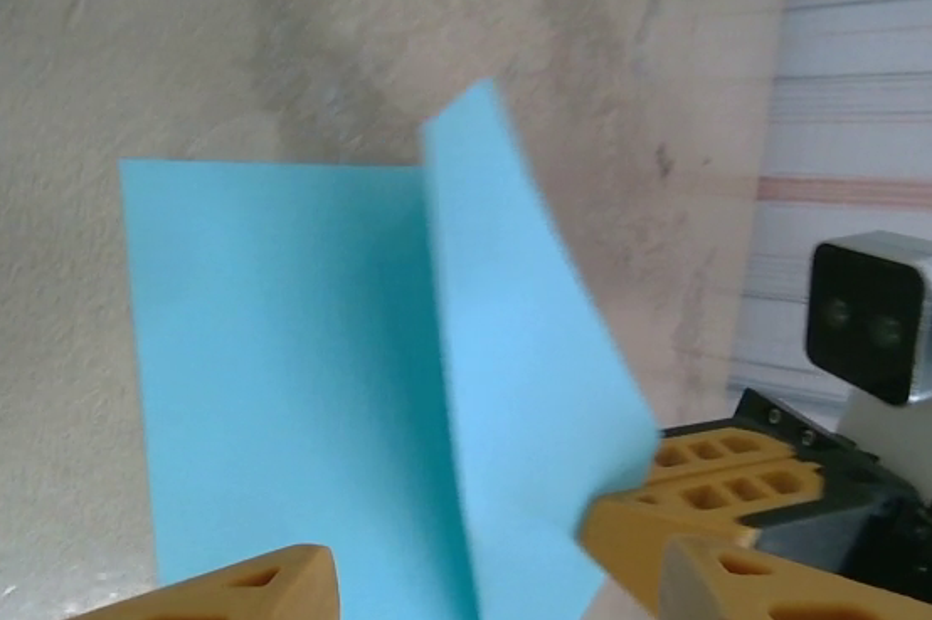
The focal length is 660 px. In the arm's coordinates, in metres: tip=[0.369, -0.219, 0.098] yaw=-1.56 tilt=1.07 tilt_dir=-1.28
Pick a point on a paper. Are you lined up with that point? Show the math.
Paper: at (386, 380)
Where the gripper would land if it went straight down: (149, 452)
Gap right in the picture ~ 0.061 m
Gap up in the picture ~ 0.001 m
Picture right, in the arm's axes = (cos(yaw), sin(yaw)) = (cos(-1.56), sin(-1.56)) = (0.011, -1.000)
Picture up, in the arm's axes = (-sin(yaw), cos(yaw)) = (1.000, 0.011)
Move = gap right * picture right + gap up * picture up = 0.061 * (0.011, -1.000) + 0.001 * (1.000, 0.011) = (0.002, -0.061) m
Target = tip + move = (0.369, -0.219) + (0.002, -0.061) = (0.371, -0.280) m
Distance to move = sqrt(0.002**2 + (-0.061)**2) = 0.061 m
Lined up (within 0.02 m)? 0.061 >= 0.02, so no
